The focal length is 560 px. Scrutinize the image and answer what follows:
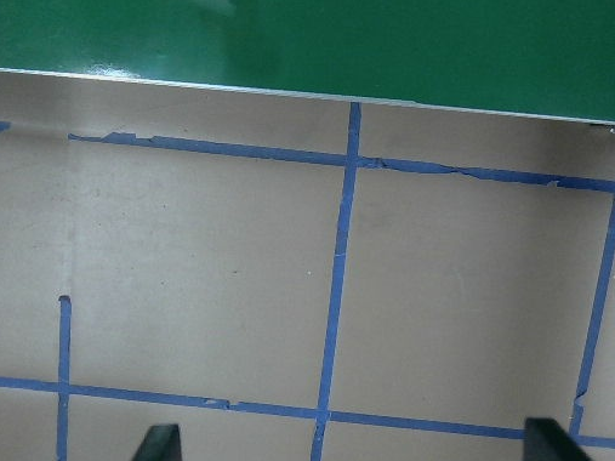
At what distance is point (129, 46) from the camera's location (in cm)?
41.1

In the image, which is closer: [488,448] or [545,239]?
[545,239]

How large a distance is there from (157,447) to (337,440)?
43.8 centimetres

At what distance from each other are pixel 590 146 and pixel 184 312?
388mm

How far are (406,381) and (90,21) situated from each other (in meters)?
0.403

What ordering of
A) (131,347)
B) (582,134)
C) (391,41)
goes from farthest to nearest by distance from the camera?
(131,347) > (582,134) > (391,41)

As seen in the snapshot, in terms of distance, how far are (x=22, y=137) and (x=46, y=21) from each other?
12.8cm

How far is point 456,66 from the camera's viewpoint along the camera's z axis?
0.409 metres

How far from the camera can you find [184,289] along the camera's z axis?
0.516 m

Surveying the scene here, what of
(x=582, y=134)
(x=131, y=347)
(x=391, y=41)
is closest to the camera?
(x=391, y=41)

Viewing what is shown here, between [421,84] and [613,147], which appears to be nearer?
[421,84]

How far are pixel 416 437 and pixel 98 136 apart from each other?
0.402 meters

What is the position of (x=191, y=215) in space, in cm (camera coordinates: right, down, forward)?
(-10.4, -1.4, 50.5)

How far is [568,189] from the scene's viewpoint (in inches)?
19.46

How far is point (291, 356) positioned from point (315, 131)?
0.679ft

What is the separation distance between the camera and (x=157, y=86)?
0.487 m

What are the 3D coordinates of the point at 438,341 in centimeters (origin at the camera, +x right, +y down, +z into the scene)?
(12.1, 10.2, 52.0)

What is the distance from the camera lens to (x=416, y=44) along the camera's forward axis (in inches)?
16.04

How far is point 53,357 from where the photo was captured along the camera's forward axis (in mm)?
530

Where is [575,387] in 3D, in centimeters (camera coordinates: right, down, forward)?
(24.9, 14.6, 52.4)

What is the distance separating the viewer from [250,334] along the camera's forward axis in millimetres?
522

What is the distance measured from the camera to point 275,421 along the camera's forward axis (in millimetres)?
536

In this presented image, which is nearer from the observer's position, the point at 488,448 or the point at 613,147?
the point at 613,147
